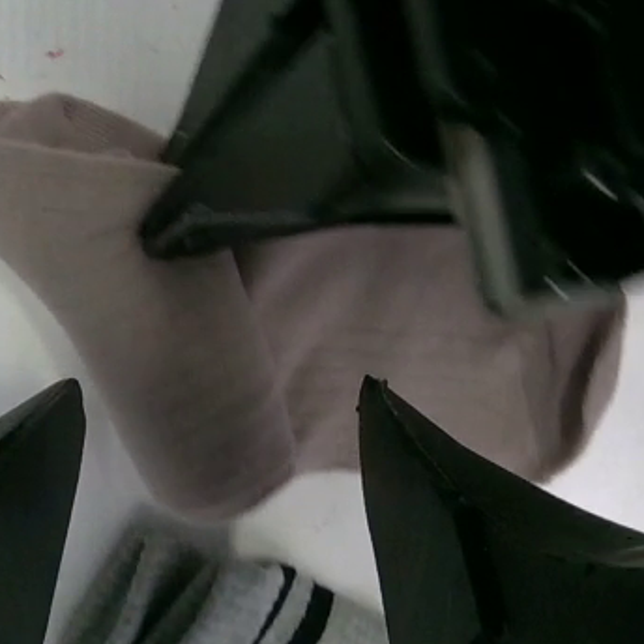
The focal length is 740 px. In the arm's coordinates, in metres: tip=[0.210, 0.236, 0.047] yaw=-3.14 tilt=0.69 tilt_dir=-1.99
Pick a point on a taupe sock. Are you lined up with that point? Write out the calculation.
Taupe sock: pixel (225, 358)
Where the gripper would land if it went straight down: (205, 384)
Gap right in the image ≈ 0.005 m
Gap up in the image ≈ 0.005 m
Image right, in the arm's axes = (cos(yaw), sin(yaw)) = (cos(-3.14), sin(-3.14)) = (-1.000, -0.002)
Image up, in the arm's axes = (-sin(yaw), cos(yaw)) = (0.002, -1.000)
Move = gap right × image right + gap up × image up = 0.005 × (-1.000, -0.002) + 0.005 × (0.002, -1.000) = (-0.005, -0.005) m
New position = tip + move = (0.210, 0.236) + (-0.005, -0.005) = (0.205, 0.231) m
Length of the move = √((-0.005)² + (-0.005)²) = 0.007 m
Lined up (within 0.02 m)? 0.007 < 0.02, so yes
